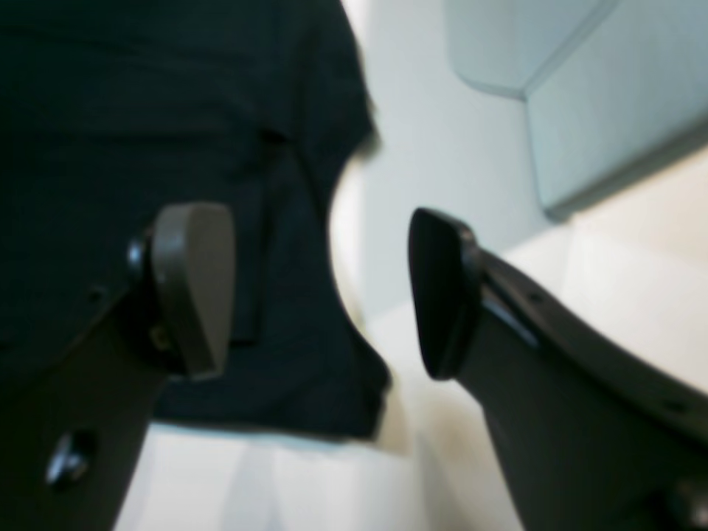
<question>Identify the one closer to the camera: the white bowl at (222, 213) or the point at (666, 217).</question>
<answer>not found</answer>
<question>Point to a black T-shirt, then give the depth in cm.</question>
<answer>(68, 184), 20.2 cm</answer>
